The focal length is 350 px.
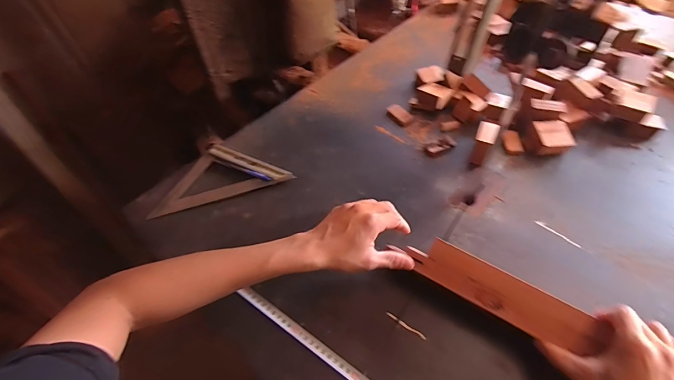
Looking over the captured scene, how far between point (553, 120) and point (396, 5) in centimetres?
136.2

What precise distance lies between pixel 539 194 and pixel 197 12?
2.554 ft

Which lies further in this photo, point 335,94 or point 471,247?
point 335,94

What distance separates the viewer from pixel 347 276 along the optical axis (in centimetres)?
51.4

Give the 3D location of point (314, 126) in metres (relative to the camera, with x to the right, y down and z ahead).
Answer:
(-0.046, -0.130, 0.728)

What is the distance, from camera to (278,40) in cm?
100.4

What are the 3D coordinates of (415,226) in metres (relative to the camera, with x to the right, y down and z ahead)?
(0.129, 0.059, 0.579)

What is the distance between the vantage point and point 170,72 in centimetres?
111.3

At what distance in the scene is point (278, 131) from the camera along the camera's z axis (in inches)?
28.58

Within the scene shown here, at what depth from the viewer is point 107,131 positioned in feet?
4.04

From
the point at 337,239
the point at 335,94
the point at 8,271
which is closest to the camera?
the point at 337,239

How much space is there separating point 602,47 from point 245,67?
2.787ft

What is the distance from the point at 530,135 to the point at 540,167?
0.06 metres

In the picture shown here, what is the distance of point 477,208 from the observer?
23.56 inches

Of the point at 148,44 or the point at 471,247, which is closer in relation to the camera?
the point at 471,247

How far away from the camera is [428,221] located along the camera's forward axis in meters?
0.58

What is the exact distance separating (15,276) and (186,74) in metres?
0.93

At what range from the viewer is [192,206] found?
0.62 meters

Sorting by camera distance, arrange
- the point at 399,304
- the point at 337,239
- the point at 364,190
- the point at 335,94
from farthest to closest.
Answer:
the point at 335,94, the point at 364,190, the point at 399,304, the point at 337,239

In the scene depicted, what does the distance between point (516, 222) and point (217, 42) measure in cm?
75.9

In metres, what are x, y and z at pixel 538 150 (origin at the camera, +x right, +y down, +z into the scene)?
(0.368, -0.072, 0.645)

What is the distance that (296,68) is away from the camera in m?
0.95

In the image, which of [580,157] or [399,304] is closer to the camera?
[399,304]
